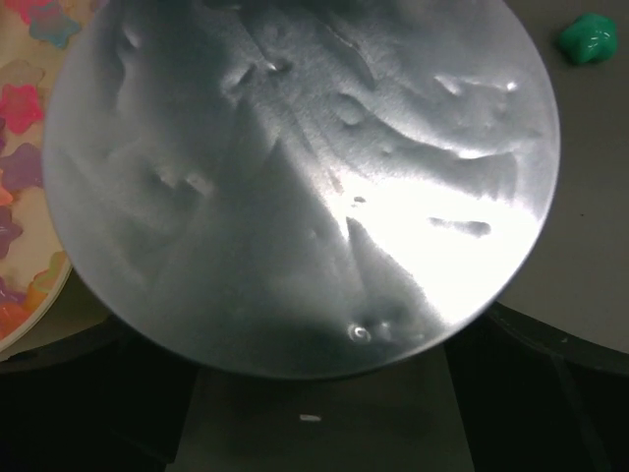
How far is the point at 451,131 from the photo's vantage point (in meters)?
0.064

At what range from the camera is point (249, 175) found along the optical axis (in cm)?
6.2

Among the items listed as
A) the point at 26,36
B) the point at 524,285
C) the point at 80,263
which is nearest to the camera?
the point at 80,263

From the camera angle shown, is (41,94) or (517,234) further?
(41,94)

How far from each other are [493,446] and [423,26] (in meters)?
0.100

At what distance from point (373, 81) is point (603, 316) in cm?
14.3

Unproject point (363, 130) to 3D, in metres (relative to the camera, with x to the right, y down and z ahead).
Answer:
(0.007, -0.018, 0.064)

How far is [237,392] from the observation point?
0.143 m

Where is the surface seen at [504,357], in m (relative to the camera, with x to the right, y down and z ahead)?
(0.045, 0.029, 0.092)

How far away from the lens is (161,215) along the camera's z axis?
61mm

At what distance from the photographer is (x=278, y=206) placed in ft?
0.202

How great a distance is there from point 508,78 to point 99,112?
0.228ft

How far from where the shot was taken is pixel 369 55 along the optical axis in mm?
65

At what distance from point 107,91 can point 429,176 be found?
0.055 metres

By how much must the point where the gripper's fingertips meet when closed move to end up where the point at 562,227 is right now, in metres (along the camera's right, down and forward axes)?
(0.100, -0.023, 0.008)

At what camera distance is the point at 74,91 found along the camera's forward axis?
0.064 metres

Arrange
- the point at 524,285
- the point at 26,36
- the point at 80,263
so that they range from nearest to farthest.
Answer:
the point at 80,263
the point at 524,285
the point at 26,36

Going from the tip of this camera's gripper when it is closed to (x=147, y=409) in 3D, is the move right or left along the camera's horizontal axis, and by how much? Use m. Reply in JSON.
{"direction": "left", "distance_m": 0.045}

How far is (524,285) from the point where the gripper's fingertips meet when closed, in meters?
0.080

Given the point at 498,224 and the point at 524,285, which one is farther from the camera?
the point at 524,285

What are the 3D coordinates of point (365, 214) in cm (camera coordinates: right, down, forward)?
(0.7, -0.3, 6.1)

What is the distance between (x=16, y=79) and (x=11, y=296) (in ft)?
0.316

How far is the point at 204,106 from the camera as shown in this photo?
6.3cm

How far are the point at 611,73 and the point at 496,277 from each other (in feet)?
0.583

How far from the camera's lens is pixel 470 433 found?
0.115 meters

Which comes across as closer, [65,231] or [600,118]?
[65,231]

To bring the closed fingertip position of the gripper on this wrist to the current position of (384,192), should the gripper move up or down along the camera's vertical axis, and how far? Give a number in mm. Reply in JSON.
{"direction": "up", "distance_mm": 26}
